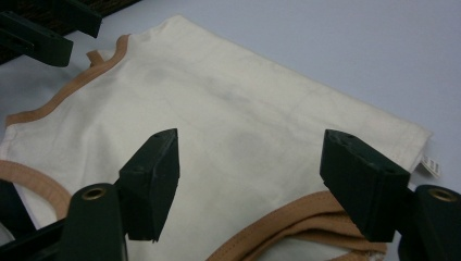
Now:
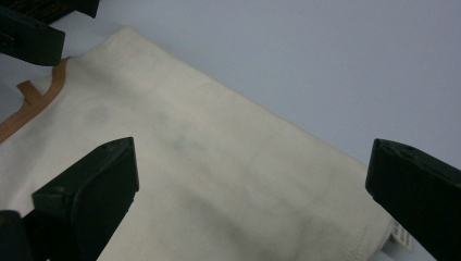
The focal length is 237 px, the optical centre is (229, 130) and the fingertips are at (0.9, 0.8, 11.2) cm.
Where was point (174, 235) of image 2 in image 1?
[225, 159]
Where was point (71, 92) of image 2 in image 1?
[132, 59]
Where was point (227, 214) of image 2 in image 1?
[274, 143]
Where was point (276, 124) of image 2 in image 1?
[312, 85]
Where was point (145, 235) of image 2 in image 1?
[199, 160]
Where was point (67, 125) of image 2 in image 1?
[129, 82]
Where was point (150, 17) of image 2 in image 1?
[198, 9]
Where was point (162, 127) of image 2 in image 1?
[212, 85]
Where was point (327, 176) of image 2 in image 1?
[360, 122]
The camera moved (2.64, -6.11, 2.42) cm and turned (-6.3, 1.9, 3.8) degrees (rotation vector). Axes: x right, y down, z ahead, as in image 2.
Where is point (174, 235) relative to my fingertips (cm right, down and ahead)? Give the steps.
Match in image 1: (225, 159)
Lens distortion: small
Without the rotation = (225, 159) rotated by (6.3, -1.9, -3.8) degrees = (218, 133)
Shift in y = 133 - 235 = -102 px
Pixels from centre = 133 - 130 = 3 px
Depth = (focal length * move down - pixels from centre * move ahead) / shift = (237 * (-6.11) - 3 * 2.42) / (-102) = (-1448.07 - 7.26) / (-102) = -1455.33 / (-102) = 14.3 cm
Right of the camera = (x - centre x) * depth / focal length = (174 - 229) * 14.3 / 237 = -3.3 cm
Down from the camera = (y - centre y) * depth / focal length = (235 - 130) * 14.3 / 237 = 6.3 cm
From the fingertips = (right, down, depth) - fingertips = (-3.3, 6.3, 14.3) - (0.9, 0.8, 11.2) = (-4.2, 5.5, 3.1) cm
Between the fingers? no
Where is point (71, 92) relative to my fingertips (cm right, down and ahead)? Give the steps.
Match in image 1: (132, 59)
Lens distortion: small
Without the rotation = (132, 59) rotated by (6.3, -1.9, -3.8) degrees = (113, 36)
Shift in y = 36 - 92 = -56 px
Pixels from centre = 36 - 130 = -94 px
Depth = (focal length * move down - pixels from centre * move ahead) / shift = (237 * (-6.11) - (-94) * 2.42) / (-56) = (-1448.07 - (-227.48)) / (-56) = -1220.59 / (-56) = 21.8 cm
Right of the camera: about -14.7 cm
Down from the camera: about -3.5 cm
From the fingertips = (right, down, depth) - fingertips = (-14.7, -3.5, 21.8) - (0.9, 0.8, 11.2) = (-15.6, -4.3, 10.6) cm
Between the fingers? no
